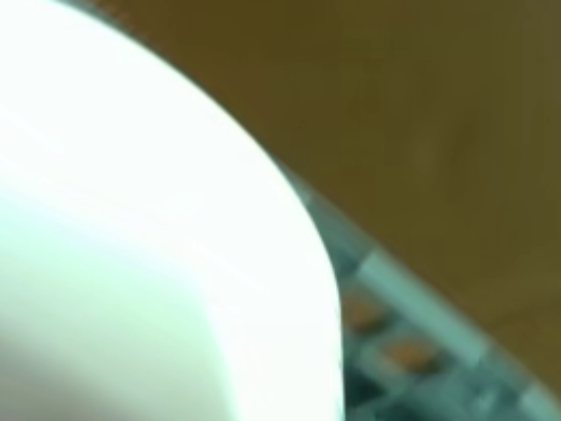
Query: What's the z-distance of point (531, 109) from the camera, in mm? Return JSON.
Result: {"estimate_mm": 318}
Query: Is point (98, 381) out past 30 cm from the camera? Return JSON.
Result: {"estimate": false}
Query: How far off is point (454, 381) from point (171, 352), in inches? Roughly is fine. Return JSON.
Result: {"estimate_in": 7}
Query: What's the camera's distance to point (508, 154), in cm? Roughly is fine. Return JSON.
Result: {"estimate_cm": 33}
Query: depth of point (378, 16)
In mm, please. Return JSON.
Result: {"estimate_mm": 317}
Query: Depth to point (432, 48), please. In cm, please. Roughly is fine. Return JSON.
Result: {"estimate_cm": 32}
